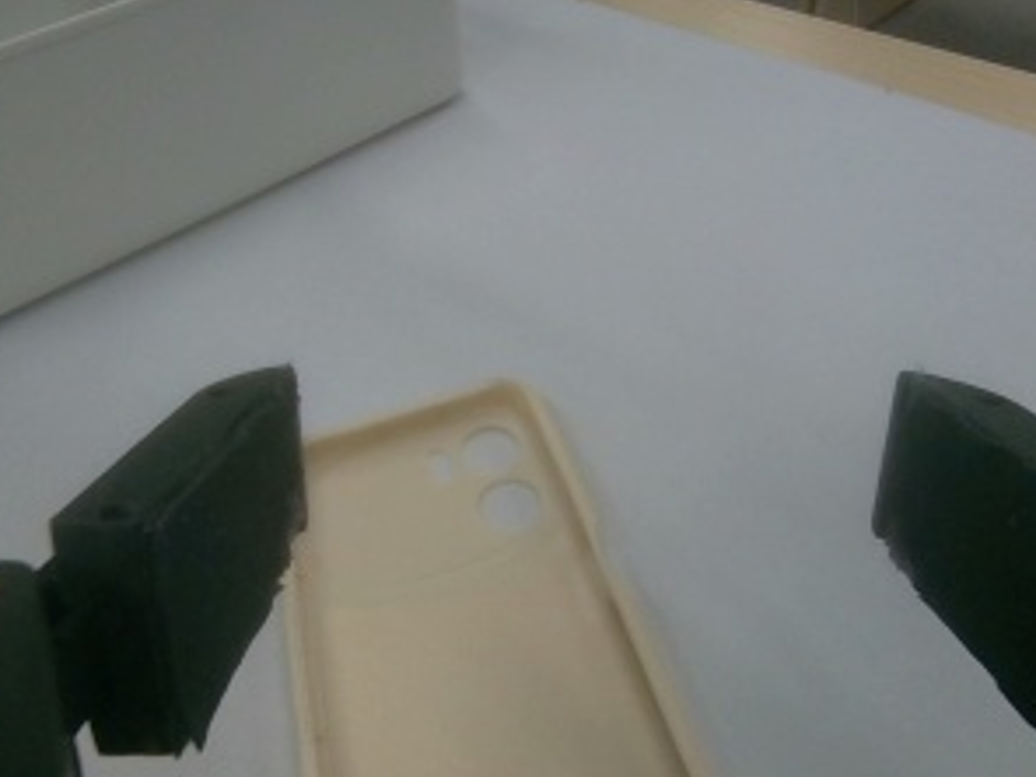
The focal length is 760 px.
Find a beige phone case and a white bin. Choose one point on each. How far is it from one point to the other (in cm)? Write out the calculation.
Beige phone case: pixel (477, 670), depth ~ 18.0 cm
White bin: pixel (50, 103), depth ~ 26.3 cm
Offset across the image ~ 22.4 cm
Depth offset = 26.3 - 18.0 = 8.3 cm
Total distance = sqrt(offset across the image**2 + depth offset**2) = sqrt(22.4**2 + 8.3**2) = 23.9 cm
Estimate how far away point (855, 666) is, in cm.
17.2
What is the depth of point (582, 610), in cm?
18.7
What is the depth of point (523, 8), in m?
0.440
